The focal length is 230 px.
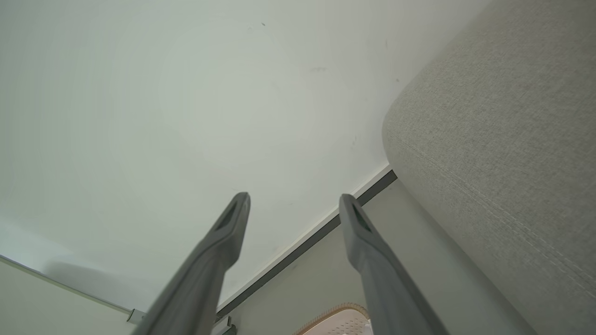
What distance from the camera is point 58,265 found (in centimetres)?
85.5

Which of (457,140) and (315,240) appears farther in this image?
(315,240)

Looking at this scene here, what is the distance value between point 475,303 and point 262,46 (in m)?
0.716

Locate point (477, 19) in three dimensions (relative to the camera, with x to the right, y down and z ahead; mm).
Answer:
(265, -242, 311)

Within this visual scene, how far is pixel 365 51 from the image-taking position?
56.2 centimetres

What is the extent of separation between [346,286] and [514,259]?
0.544 m

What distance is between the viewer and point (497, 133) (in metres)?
0.209

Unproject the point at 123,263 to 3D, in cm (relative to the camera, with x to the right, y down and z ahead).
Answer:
(-67.8, 30.5, 87.4)

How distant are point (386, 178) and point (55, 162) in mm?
1025

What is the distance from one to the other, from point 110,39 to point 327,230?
2.721 ft

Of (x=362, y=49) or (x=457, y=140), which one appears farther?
(x=362, y=49)

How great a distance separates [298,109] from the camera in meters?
0.624

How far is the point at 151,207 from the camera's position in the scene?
75.2 cm

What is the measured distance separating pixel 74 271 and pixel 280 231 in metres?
0.851

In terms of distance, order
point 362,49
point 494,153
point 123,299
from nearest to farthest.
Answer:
point 494,153, point 362,49, point 123,299

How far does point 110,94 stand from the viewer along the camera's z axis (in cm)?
56.9

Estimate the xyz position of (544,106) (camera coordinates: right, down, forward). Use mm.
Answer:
(211, -67, 179)

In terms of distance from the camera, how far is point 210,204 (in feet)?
2.502

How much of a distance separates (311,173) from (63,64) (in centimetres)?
70.1

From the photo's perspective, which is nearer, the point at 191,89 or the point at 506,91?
the point at 506,91

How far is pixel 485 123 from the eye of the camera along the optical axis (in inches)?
8.77

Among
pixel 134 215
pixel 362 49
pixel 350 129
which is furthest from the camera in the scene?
pixel 134 215

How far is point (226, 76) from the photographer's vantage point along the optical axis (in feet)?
1.870
